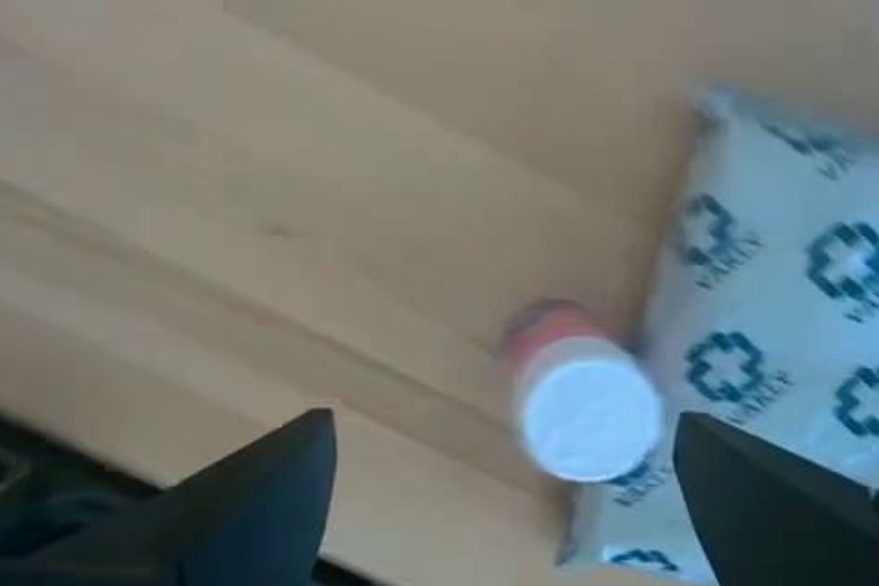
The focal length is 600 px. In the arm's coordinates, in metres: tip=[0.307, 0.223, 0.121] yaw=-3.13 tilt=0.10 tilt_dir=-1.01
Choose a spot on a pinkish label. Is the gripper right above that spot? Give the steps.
Pinkish label: pixel (585, 410)
Going straight down, the gripper lands at: (504, 296)
Offset right in the picture ≈ 0.019 m
Offset up in the picture ≈ -0.011 m
Picture right, in the arm's axes = (cos(yaw), sin(yaw)) = (cos(-3.13), sin(-3.13)) = (-1.000, -0.012)
Picture up, in the arm's axes = (-sin(yaw), cos(yaw)) = (0.012, -1.000)
Move = offset right × picture right + offset up × picture up = 0.019 × (-1.000, -0.012) + (-0.011) × (0.012, -1.000) = (-0.019, 0.011) m
New position = tip + move = (0.307, 0.223) + (-0.019, 0.011) = (0.288, 0.234) m
Length of the move = √((-0.019)² + 0.011²) = 0.022 m
Lined up (within 0.02 m)? 0.022 ≥ 0.02, so no
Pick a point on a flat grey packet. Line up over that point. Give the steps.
Flat grey packet: pixel (828, 316)
Going straight down, the gripper lands at: (504, 296)
Offset right in the picture ≈ 0.091 m
Offset up in the picture ≈ 0.007 m (measured in the arm's xy plane; from this camera angle, the point appears below the landing spot)
Picture right, in the arm's axes = (cos(yaw), sin(yaw)) = (cos(-3.13), sin(-3.13)) = (-1.000, -0.012)
Picture up, in the arm's axes = (-sin(yaw), cos(yaw)) = (0.012, -1.000)
Move = offset right × picture right + offset up × picture up = 0.091 × (-1.000, -0.012) + 0.007 × (0.012, -1.000) = (-0.091, -0.008) m
New position = tip + move = (0.307, 0.223) + (-0.091, -0.008) = (0.216, 0.215) m
Length of the move = √((-0.091)² + (-0.008)²) = 0.091 m
Lined up already (within 0.02 m)? 0.091 ≥ 0.02, so no
